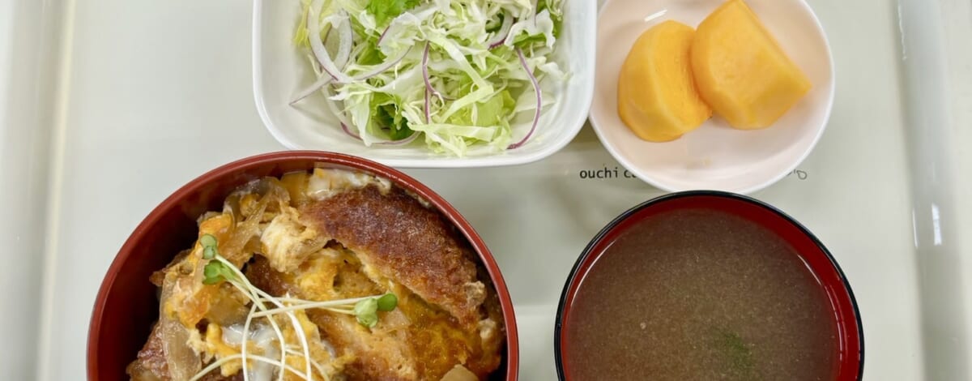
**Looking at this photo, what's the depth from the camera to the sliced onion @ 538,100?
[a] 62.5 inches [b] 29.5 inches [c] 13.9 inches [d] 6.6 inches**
[c]

